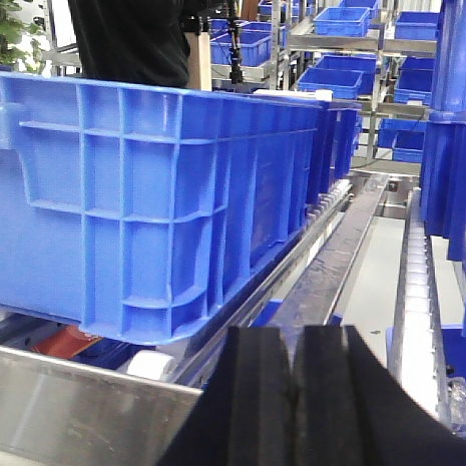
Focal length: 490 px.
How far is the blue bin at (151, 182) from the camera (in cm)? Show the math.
Actual size ~ 16.0 cm
Opposite edges: (136, 343), (161, 88)
Size in the image = sqrt((161 - 136)**2 + (343 - 88)**2) = 256 px
Distance = focal length * actual size / size in the image = 490 * 16.0 / 256 = 30.6 cm
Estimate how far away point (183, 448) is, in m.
0.073
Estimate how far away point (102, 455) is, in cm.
26.1
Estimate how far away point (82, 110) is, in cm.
28.5
